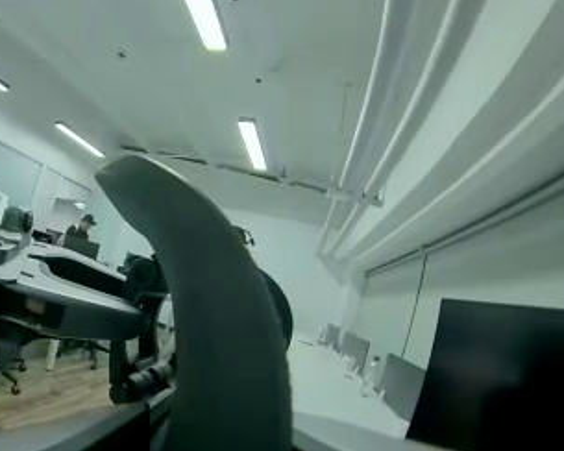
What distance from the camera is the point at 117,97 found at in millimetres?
3756

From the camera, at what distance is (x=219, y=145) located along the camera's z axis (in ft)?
15.473

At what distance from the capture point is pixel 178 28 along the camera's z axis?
7.984 feet

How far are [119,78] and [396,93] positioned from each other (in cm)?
339.1

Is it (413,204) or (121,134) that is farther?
(121,134)

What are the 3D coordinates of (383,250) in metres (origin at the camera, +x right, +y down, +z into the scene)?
(1.031, 0.231, 2.921)

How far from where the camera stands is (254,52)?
2.634 meters

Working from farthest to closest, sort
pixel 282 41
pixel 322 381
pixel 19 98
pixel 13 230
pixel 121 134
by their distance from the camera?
pixel 121 134
pixel 19 98
pixel 282 41
pixel 322 381
pixel 13 230

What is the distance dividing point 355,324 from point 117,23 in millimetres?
4469

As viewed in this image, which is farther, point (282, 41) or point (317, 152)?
point (317, 152)

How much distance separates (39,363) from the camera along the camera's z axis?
1542 millimetres

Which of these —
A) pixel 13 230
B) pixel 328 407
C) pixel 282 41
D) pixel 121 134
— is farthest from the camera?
pixel 121 134

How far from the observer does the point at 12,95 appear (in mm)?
2915

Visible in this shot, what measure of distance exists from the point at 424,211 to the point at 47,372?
305.5 cm

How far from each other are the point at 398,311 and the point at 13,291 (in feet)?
8.665

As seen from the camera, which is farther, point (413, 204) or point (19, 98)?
point (19, 98)

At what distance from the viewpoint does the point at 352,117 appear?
3.174 meters

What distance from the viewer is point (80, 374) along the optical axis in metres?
1.713

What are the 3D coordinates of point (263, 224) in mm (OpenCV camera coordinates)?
(-311, -20, 4922)

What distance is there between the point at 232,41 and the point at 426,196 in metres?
2.178

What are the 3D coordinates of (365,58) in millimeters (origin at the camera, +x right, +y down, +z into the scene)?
(760, -1400, 2343)

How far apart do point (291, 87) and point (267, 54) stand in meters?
0.484

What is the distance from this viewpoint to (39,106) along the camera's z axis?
3449 millimetres
